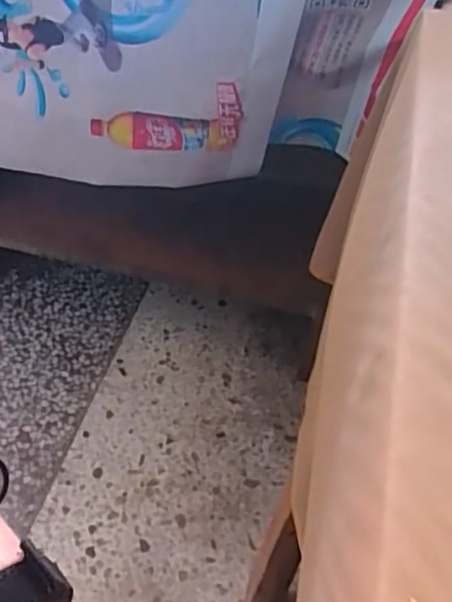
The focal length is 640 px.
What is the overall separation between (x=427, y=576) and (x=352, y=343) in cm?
17.4

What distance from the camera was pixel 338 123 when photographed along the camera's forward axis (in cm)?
87.2

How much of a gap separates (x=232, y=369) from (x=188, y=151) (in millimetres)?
491

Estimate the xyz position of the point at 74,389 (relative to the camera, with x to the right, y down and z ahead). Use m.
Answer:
(-0.272, 0.158, 1.129)

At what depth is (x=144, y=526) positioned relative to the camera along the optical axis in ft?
3.234

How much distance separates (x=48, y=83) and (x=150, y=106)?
0.440 feet

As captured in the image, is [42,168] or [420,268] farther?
[42,168]

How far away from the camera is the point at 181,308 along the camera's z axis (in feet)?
4.183

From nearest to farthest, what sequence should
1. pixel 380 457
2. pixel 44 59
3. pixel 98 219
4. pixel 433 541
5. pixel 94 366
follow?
pixel 433 541, pixel 380 457, pixel 44 59, pixel 98 219, pixel 94 366

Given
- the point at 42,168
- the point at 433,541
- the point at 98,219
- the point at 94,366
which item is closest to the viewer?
the point at 433,541

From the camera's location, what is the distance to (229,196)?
1013 mm

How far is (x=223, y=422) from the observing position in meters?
1.119

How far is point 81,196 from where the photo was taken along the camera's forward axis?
0.924m

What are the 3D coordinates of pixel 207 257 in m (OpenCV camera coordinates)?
(-0.033, -0.076, 1.092)

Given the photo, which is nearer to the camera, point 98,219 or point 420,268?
point 420,268

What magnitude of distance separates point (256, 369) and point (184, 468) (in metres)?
0.248

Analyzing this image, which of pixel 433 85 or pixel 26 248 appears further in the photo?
pixel 26 248

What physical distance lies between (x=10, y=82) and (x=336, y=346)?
1.915 ft

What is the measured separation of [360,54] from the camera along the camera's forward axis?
0.750 meters

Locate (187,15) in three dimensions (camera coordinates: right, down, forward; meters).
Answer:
(-0.043, -0.326, 0.707)

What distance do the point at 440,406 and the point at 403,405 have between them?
0.017 metres

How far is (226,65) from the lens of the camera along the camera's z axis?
752 mm

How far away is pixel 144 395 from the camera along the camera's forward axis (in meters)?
1.141
